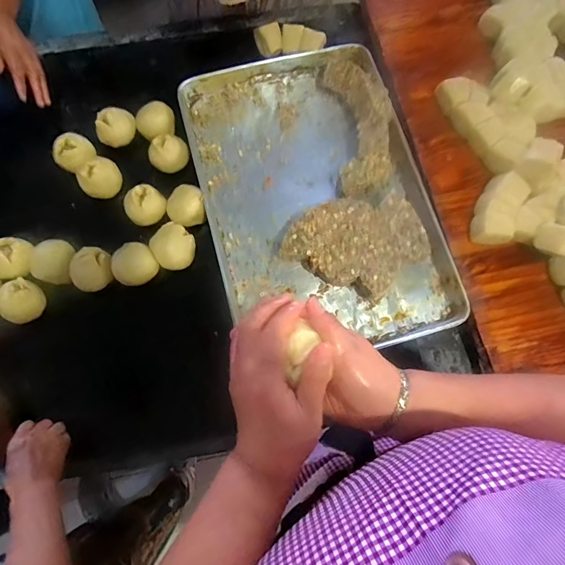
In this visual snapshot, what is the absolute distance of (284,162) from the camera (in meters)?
0.76

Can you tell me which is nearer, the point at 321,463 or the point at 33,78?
the point at 321,463

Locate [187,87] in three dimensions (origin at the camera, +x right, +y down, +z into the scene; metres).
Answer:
(-0.192, -0.394, 0.756)

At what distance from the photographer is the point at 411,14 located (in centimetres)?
82.7

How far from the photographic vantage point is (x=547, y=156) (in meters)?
0.67

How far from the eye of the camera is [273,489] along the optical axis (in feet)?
0.97

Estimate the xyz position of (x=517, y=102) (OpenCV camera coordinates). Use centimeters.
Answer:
(44.6, -34.3, 71.3)

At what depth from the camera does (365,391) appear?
0.32 meters

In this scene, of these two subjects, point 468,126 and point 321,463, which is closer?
point 321,463

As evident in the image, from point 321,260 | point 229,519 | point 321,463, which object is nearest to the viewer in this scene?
point 229,519

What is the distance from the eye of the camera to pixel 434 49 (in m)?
0.81

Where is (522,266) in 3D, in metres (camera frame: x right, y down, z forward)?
(0.429, -0.028, 0.672)

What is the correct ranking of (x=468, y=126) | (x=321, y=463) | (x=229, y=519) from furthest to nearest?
(x=468, y=126) > (x=321, y=463) > (x=229, y=519)

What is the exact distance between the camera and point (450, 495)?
241 millimetres

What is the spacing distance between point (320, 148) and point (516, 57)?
1.446ft

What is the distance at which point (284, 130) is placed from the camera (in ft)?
2.57

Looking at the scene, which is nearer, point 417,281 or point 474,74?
point 417,281

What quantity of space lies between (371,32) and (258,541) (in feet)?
3.08

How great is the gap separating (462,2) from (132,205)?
0.83 meters

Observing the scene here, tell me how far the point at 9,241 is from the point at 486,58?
1.01 m

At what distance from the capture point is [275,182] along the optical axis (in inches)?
29.57

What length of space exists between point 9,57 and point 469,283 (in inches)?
36.83

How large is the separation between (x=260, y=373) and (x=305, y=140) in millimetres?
612
